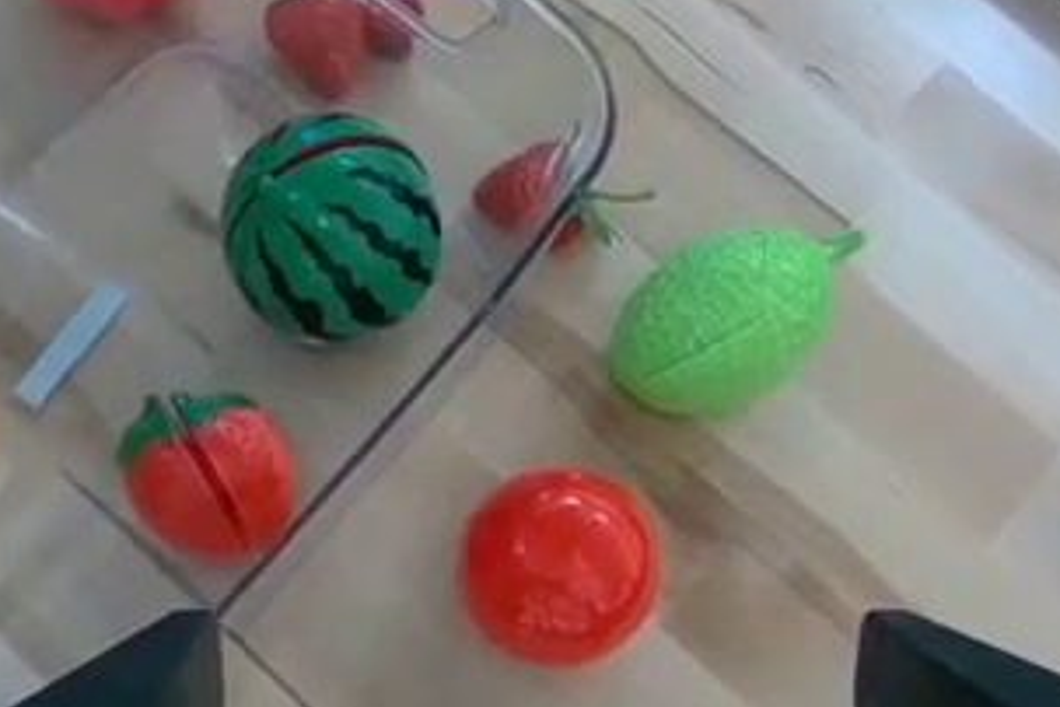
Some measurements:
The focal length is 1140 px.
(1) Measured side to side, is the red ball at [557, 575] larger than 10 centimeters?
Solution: no
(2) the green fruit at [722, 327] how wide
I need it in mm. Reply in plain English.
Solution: To fit around the green fruit at [722, 327], the fingers should spread 65 millimeters.
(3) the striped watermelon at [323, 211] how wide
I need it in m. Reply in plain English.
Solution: In reality, the striped watermelon at [323, 211] is 0.058 meters wide.
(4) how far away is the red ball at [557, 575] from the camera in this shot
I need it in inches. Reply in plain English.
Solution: The red ball at [557, 575] is at a depth of 11.7 inches.
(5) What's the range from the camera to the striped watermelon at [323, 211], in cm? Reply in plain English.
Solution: The estimated depth of the striped watermelon at [323, 211] from the camera is 29.9 centimeters.
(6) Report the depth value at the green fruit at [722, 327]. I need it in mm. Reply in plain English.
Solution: In this image, the depth of the green fruit at [722, 327] is roughly 314 millimeters.
